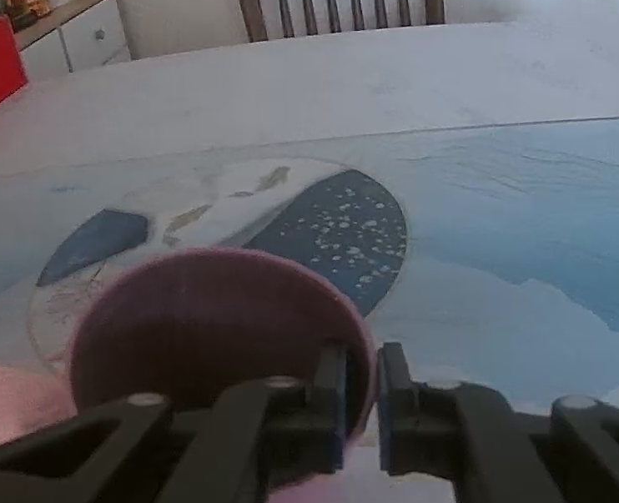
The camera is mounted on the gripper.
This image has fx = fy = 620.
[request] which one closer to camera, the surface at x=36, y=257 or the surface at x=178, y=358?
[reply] surface at x=178, y=358
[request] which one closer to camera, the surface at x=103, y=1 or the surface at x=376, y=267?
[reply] surface at x=376, y=267
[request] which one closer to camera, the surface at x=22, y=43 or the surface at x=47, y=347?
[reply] surface at x=47, y=347
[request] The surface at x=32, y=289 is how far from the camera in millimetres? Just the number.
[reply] 384
